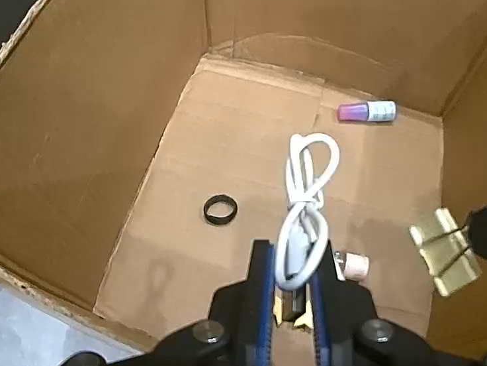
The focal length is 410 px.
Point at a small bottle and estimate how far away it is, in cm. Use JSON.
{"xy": [379, 110], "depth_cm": 36.2}
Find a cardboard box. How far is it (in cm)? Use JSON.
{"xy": [250, 2], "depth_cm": 31.5}
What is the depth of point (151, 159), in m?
0.336
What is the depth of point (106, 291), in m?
0.286
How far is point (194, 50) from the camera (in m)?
0.351
